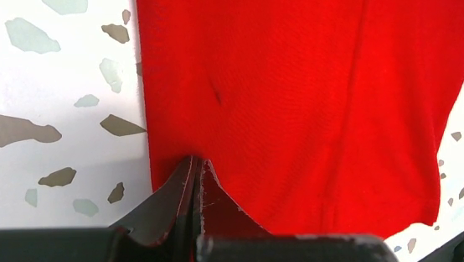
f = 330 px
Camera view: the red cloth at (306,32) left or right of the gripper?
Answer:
Right.
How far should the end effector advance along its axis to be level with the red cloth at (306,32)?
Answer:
4.8 cm.
